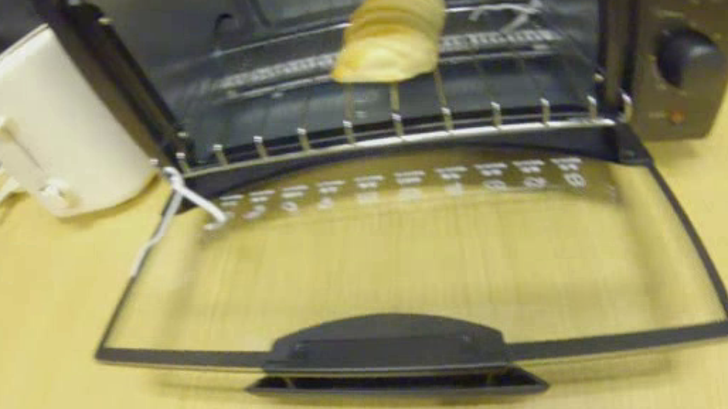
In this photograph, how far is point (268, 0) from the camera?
355mm

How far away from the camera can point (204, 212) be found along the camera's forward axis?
0.933ft

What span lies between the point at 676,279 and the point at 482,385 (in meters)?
0.119

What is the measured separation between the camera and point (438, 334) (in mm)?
146

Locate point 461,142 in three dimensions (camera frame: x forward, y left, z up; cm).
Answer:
(24.0, -5.1, 3.9)

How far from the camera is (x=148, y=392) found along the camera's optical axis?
19.5 centimetres

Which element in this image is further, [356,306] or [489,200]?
[489,200]

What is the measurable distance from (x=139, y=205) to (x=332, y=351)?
23.2 centimetres

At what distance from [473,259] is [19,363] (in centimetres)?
29.2

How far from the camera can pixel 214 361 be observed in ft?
0.509

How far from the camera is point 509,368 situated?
149 millimetres

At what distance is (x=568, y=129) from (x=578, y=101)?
2.0cm

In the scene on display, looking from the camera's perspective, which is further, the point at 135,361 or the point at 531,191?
the point at 531,191

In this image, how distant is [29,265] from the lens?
0.985 feet

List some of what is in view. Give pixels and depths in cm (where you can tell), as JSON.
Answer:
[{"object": "door handle", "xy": [387, 344], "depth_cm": 14.6}, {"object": "glass door", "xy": [418, 256]}, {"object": "white appliance", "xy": [50, 122], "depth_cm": 24.5}, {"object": "wire rack", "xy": [383, 115]}, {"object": "black toaster oven", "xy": [411, 16], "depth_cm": 21.6}]

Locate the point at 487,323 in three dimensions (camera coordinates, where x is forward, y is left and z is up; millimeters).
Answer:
(189, -54, -56)

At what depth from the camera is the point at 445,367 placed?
13.4 cm

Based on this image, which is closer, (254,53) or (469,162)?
(469,162)
